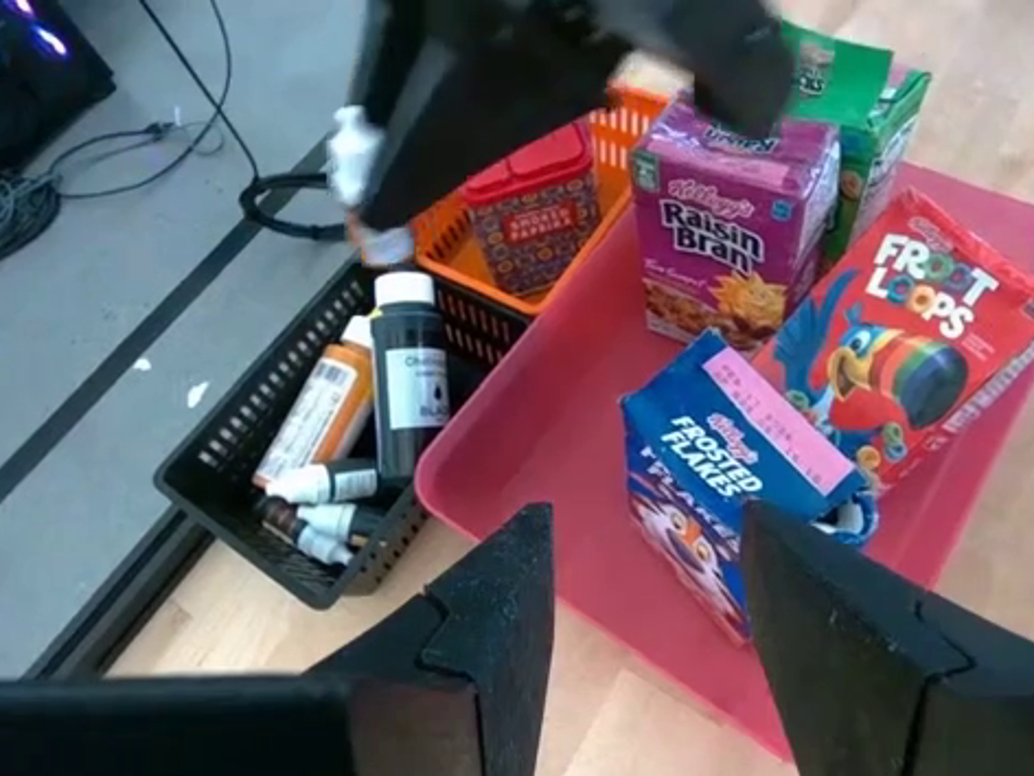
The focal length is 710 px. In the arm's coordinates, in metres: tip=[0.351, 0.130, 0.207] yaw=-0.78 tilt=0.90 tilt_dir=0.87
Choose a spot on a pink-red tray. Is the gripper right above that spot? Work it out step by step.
Pink-red tray: at (531, 448)
Spot straight below the gripper: (659, 719)
Error right in the image ≈ -0.055 m
Error up in the image ≈ 0.121 m
Image right, in the arm's axes = (cos(yaw), sin(yaw)) = (cos(-0.78), sin(-0.78)) = (0.711, -0.703)
Image up, in the arm's axes = (-sin(yaw), cos(yaw)) = (0.703, 0.711)
Move = error right × image right + error up × image up = -0.055 × (0.711, -0.703) + 0.121 × (0.703, 0.711) = (0.046, 0.125) m
Goal = tip + move = (0.351, 0.130) + (0.046, 0.125) = (0.397, 0.255) m
Length of the move = √(0.046² + 0.125²) = 0.133 m
Lined up (within 0.02 m)? 0.133 ≥ 0.02, so no
